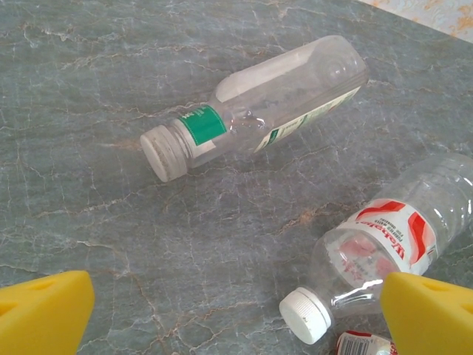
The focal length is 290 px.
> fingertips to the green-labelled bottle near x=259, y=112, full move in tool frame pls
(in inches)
right 1, up 1, forward 6
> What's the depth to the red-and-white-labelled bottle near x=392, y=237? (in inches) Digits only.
8
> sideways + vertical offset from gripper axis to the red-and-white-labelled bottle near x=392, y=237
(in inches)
right 4, down 2
